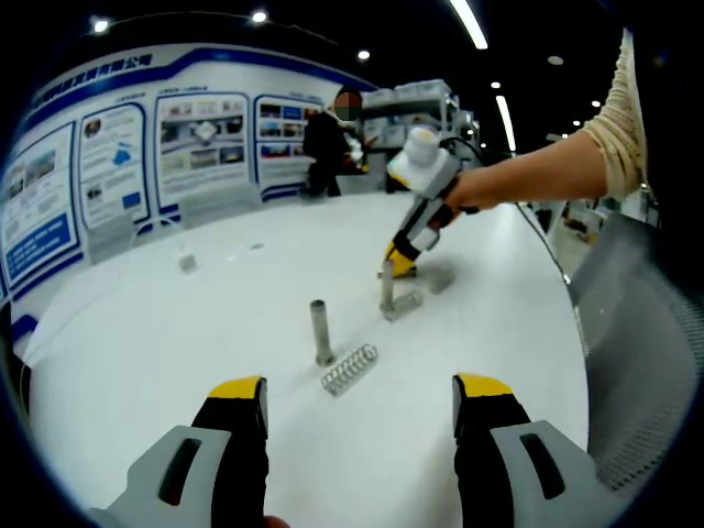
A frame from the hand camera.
**Question:** Camera-to-point at (406, 91) range?
**Answer:** 203.0 centimeters

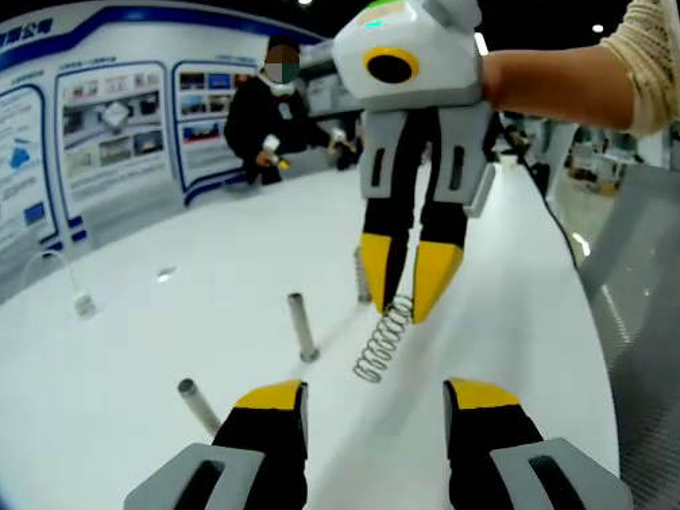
**Question:** Camera-to-point at (215, 274) range?
**Answer:** 40.8 centimeters

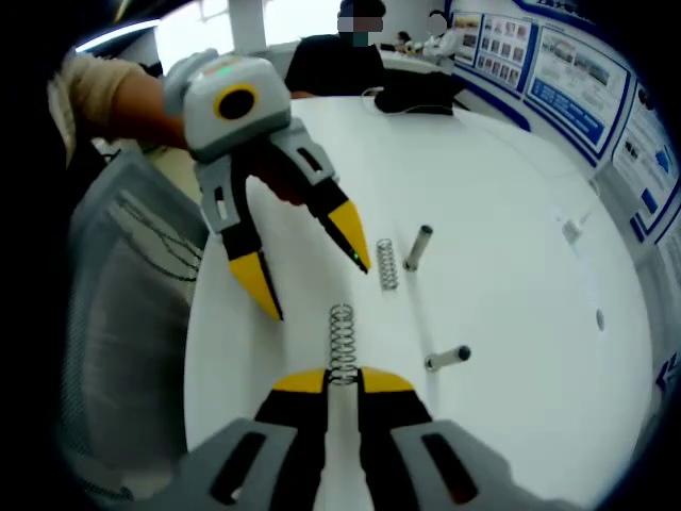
**Question:** Camera-to-point at (295, 378) range?
**Answer:** 8.5 centimeters

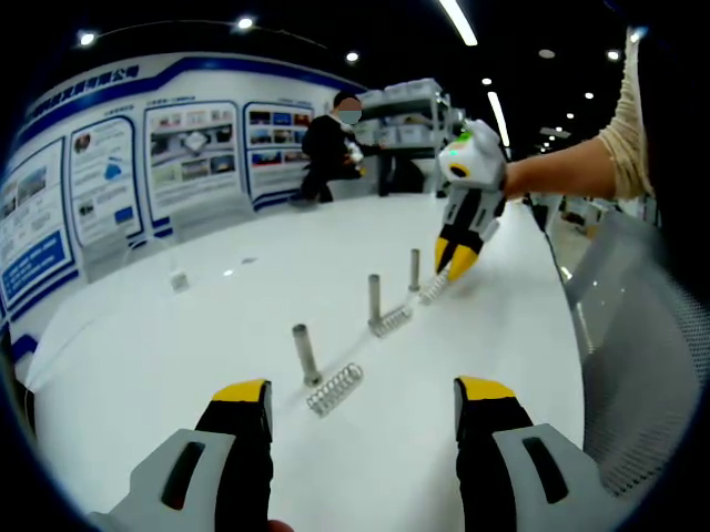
**Question:** Camera-to-point at (224, 171) range?
**Answer:** 181.3 centimeters

